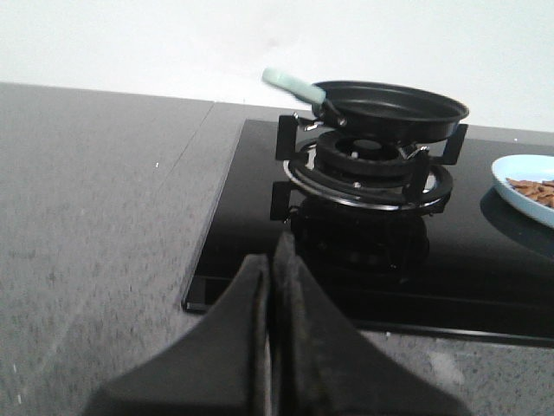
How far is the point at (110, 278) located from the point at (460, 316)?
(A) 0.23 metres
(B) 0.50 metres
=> A
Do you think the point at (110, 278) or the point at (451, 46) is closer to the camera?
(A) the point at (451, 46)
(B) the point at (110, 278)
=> B
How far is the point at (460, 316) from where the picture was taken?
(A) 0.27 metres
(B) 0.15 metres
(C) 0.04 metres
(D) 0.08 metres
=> A
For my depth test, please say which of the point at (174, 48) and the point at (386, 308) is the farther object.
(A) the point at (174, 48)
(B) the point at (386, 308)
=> A
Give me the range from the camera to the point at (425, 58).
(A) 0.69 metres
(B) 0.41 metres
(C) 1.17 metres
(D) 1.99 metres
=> A
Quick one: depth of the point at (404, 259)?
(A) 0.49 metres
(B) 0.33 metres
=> B
